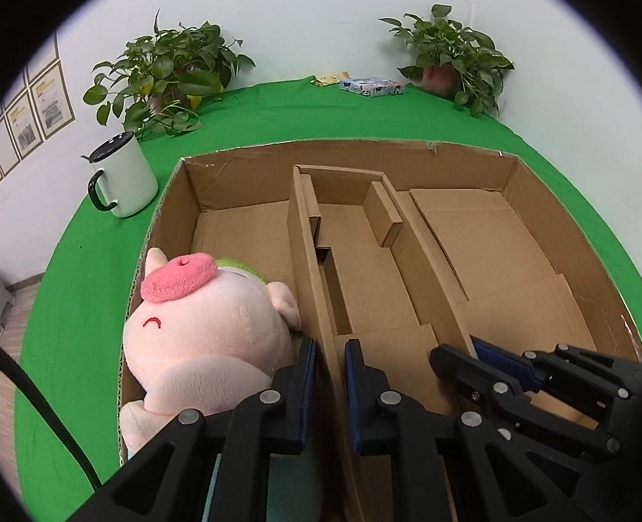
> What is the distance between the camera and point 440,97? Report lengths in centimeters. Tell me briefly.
Point 440,97 is at a depth of 75.0cm.
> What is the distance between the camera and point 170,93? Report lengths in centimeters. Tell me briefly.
Point 170,93 is at a depth of 51.1cm.
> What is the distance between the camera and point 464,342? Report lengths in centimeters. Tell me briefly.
Point 464,342 is at a depth of 12.1cm.
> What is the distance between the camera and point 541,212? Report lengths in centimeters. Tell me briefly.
Point 541,212 is at a depth of 26.0cm.
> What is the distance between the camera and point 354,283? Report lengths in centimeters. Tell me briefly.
Point 354,283 is at a depth of 18.3cm.
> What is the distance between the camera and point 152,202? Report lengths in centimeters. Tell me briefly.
Point 152,202 is at a depth of 33.2cm.
